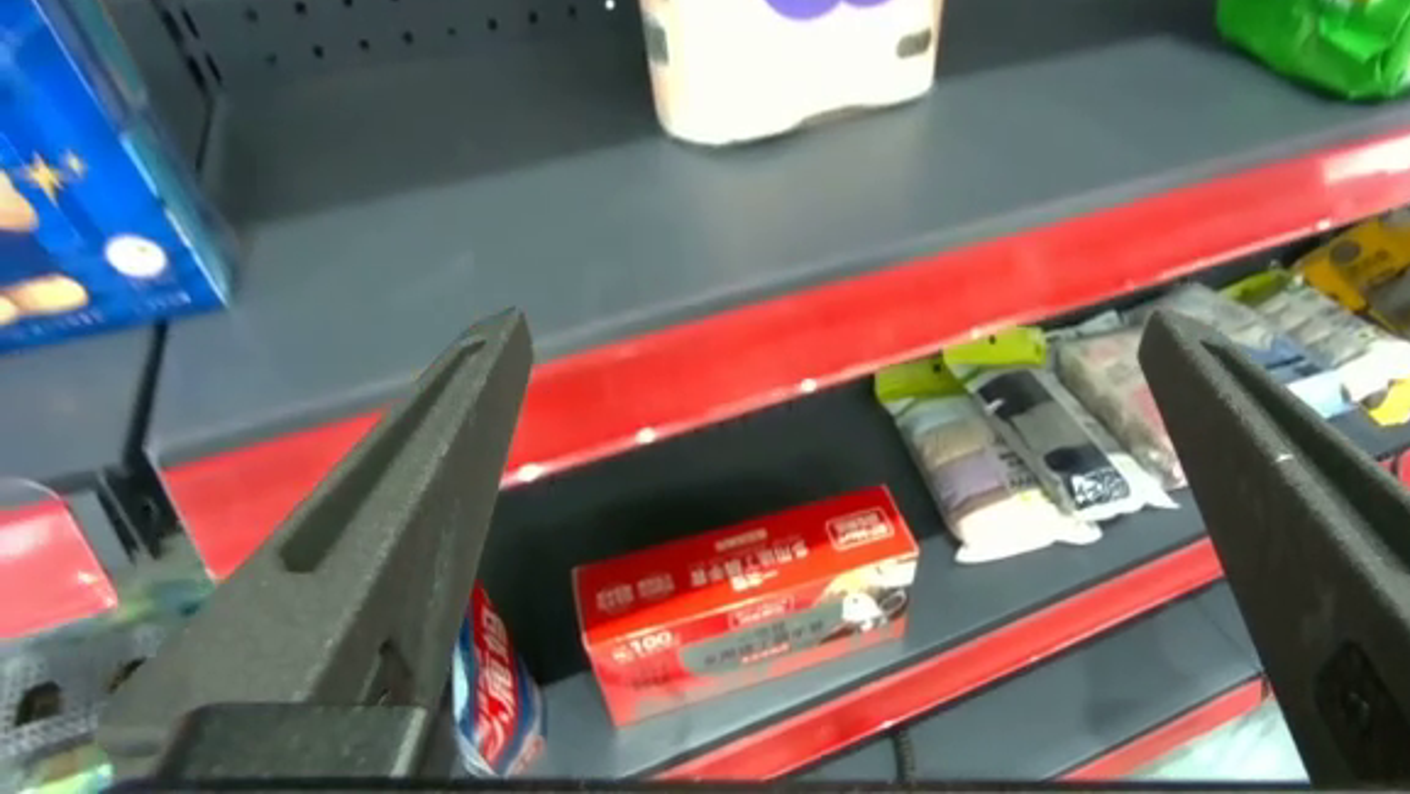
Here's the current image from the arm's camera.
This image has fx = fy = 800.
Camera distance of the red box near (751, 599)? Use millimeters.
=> 550 millimeters.
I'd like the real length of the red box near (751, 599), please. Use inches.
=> 9.4 inches.
